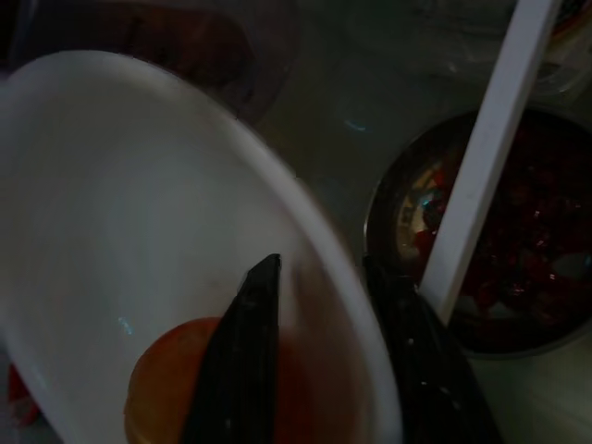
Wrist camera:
What distance is there between point <160, 241> and point <235, 347>? I need it in centimeters. Number only.
Answer: 9.9
Which is farther from the spot the photo was taken from, point <484, 21> or point <235, 347>?
Answer: point <484, 21>
How much distance separates the camera from point <19, 279>? I need it in centimeters. Number only.
Answer: 16.3
Depth to point <160, 241>, please. I need it in centimeters. Number only.
Answer: 15.8
Point <484, 21> is how far from point <19, 279>? I need it in centimeters. Number only.
Answer: 30.7
Give me the depth of point <203, 312>. I need it in centimeters. Number only.
Answer: 15.3
Please identify which of point <116, 69> and point <205, 407> is nearest the camera.
Answer: point <205, 407>
